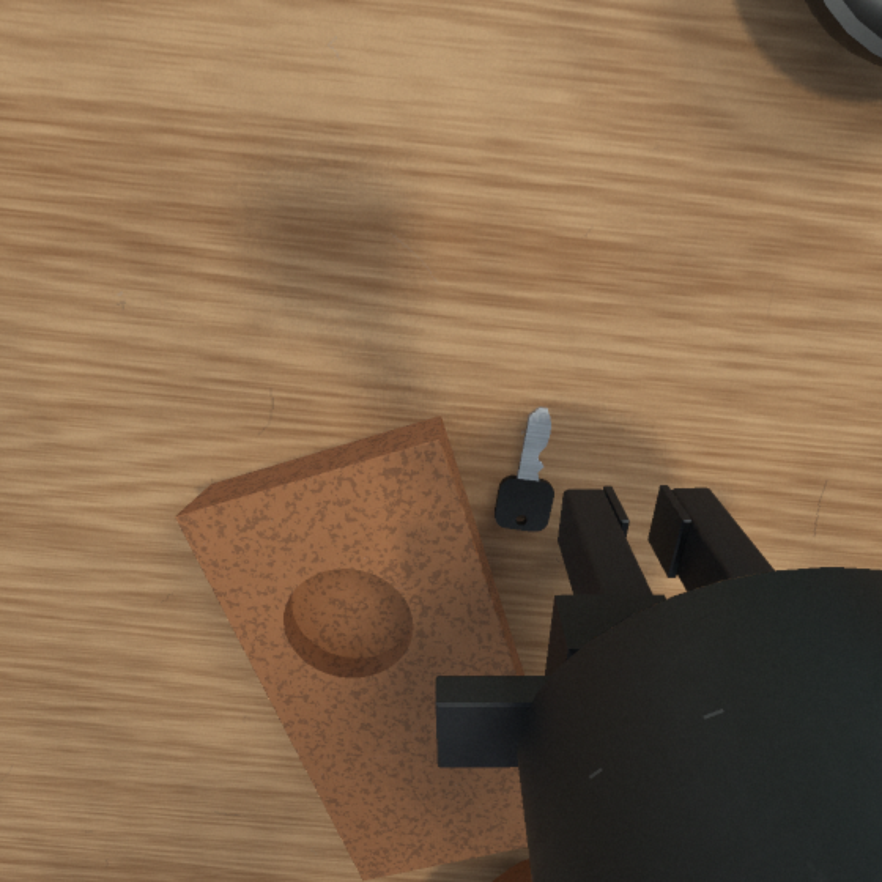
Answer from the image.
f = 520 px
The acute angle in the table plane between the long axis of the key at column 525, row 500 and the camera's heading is 6°.
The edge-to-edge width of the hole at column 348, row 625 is 1.6 in.
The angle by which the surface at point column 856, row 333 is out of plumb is 90°.
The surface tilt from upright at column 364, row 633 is 90°.
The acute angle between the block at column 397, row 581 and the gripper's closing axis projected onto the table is 73°.
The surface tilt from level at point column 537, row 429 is 1°.
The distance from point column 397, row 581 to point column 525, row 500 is 2.0 in.
